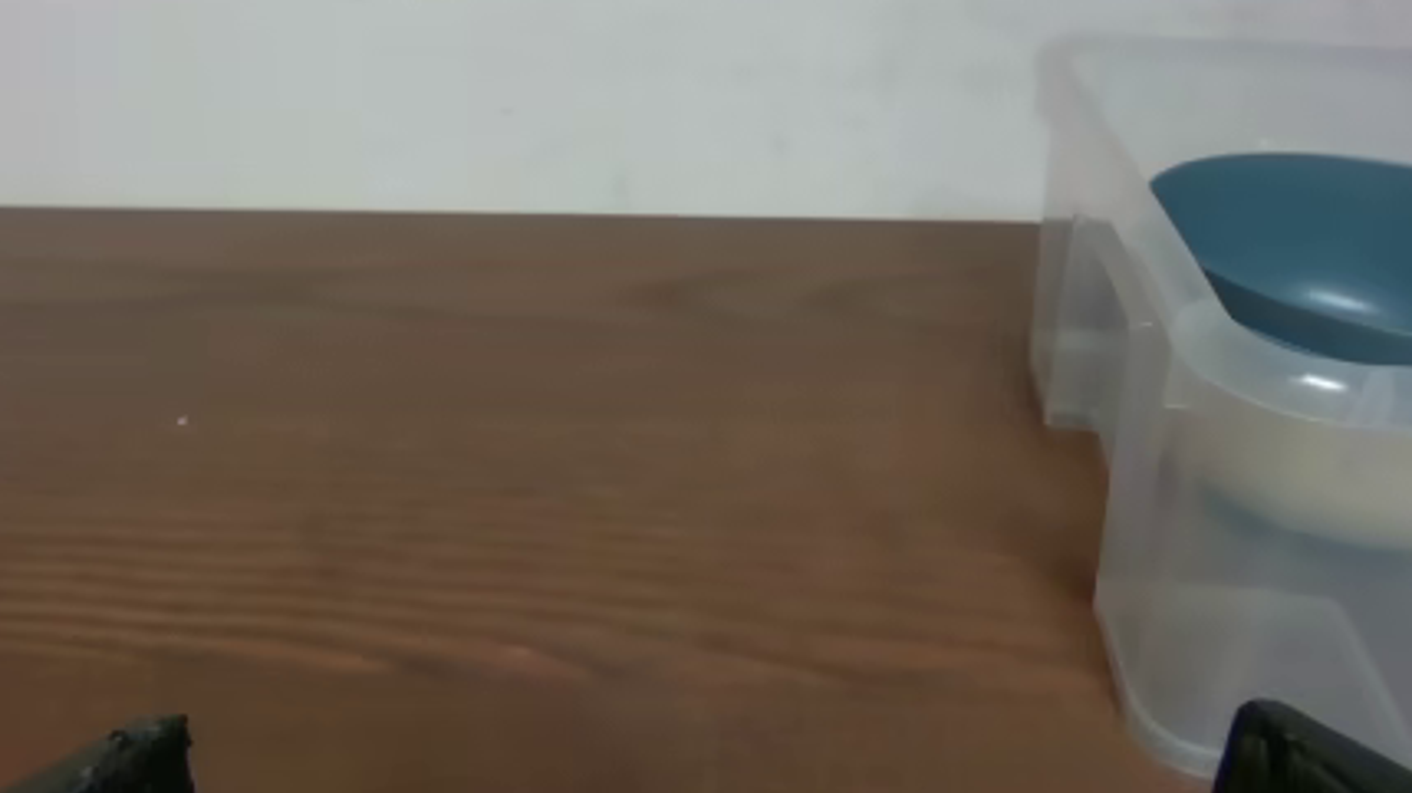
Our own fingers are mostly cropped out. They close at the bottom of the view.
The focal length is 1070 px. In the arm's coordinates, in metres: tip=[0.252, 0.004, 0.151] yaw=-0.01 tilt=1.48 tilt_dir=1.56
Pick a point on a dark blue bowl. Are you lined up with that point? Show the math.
Dark blue bowl: pixel (1390, 264)
Spot straight below the gripper: below the picture
Gap right in the picture: about 0.284 m
Gap up in the picture: about 0.326 m
Picture right, in the arm's axes = (cos(yaw), sin(yaw)) = (cos(-0.01), sin(-0.01)) = (1.000, -0.010)
Picture up, in the arm's axes = (-sin(yaw), cos(yaw)) = (0.010, 1.000)
Move = gap right * picture right + gap up * picture up = 0.284 * (1.000, -0.010) + 0.326 * (0.010, 1.000) = (0.287, 0.323) m
Target = tip + move = (0.252, 0.004) + (0.287, 0.323) = (0.539, 0.327) m
Distance to move = sqrt(0.287^2 + 0.323^2) = 0.432 m
Lined up (within 0.02 m)? 0.432 >= 0.02, so no
